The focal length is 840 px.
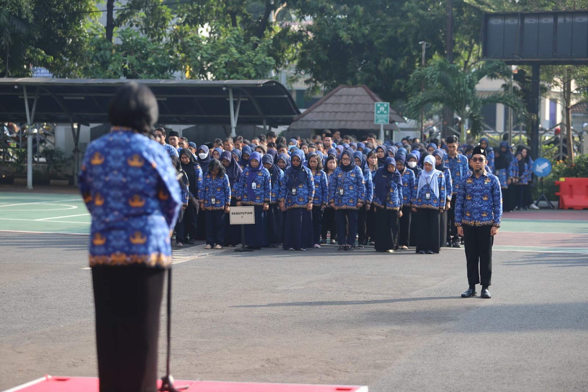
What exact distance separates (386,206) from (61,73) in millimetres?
24268

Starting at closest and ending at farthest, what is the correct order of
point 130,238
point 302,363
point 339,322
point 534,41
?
point 130,238 < point 302,363 < point 339,322 < point 534,41

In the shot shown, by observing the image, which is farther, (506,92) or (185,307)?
(506,92)

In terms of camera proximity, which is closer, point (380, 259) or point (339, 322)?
point (339, 322)

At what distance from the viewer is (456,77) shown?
27.8m

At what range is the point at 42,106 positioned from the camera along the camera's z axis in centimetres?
3114

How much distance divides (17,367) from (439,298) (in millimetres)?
5509

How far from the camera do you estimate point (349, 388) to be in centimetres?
590

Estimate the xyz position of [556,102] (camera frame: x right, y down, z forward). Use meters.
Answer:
(11.66, -4.16, 37.19)

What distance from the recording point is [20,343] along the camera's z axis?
7922mm

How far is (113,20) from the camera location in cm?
3903

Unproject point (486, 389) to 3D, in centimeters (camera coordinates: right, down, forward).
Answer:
(146, 147, 639)

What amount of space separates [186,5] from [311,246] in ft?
87.3

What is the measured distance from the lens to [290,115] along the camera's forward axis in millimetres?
30062

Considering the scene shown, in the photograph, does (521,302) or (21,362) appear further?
(521,302)

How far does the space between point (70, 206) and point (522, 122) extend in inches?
632

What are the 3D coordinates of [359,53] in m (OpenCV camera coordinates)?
(2.96, -6.41, 37.88)

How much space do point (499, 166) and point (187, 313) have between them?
1642 centimetres

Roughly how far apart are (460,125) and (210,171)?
559 inches

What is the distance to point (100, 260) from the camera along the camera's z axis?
4.64 metres

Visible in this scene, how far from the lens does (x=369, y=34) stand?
37000 mm

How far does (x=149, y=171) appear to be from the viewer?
4.65 meters

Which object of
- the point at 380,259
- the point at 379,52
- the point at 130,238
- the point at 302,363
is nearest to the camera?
the point at 130,238
